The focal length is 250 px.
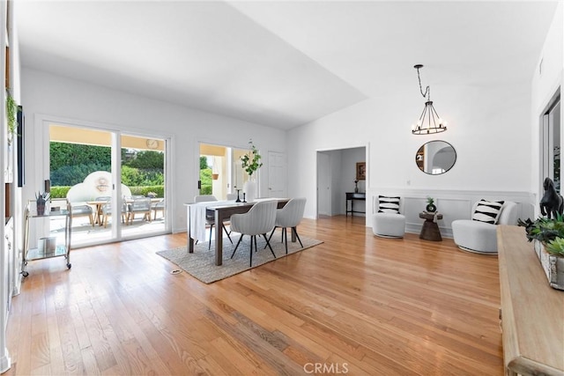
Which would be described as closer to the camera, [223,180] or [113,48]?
[113,48]

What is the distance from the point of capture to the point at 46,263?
3252 millimetres

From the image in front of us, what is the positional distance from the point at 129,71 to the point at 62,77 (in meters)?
1.01

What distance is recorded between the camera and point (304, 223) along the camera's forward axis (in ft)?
21.1

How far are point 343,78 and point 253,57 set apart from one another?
1.88 metres

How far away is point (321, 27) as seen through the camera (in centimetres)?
313

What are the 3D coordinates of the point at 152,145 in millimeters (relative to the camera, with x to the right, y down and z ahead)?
(-2563, -840, 4949)

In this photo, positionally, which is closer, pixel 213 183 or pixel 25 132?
pixel 25 132

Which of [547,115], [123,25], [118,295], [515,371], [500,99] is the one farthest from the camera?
[500,99]

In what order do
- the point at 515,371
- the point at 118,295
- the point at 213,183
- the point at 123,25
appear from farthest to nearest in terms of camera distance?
the point at 213,183 > the point at 123,25 > the point at 118,295 > the point at 515,371

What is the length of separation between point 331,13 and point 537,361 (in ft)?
10.8

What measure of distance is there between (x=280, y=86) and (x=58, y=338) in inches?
183

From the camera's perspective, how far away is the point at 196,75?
4133mm

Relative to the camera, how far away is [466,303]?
2236 mm

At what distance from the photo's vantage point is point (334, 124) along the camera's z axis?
21.7 feet

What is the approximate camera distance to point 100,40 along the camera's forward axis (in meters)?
3.07

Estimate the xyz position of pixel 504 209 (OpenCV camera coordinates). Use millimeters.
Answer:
(3512, 334, 3936)

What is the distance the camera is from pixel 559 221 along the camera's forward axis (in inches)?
43.2

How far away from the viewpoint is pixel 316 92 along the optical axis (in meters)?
5.30

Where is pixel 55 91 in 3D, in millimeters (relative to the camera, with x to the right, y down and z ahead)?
(-3401, -1459, 3752)

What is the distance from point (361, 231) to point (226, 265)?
3.34 metres

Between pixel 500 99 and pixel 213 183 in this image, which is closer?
pixel 500 99

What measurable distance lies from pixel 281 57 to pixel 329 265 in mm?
3177
